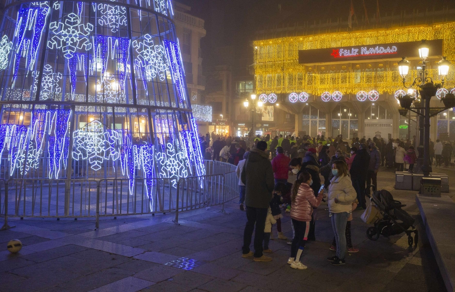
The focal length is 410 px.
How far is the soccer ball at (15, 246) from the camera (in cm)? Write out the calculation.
Edges: (6, 246), (22, 246)
Actual size ≈ 25.3 cm
Size in the image = 22 − 6 = 16 px
Distance from the camera = focal length × actual size / size in the image = 410 × 25.3 / 16 = 648.3 cm
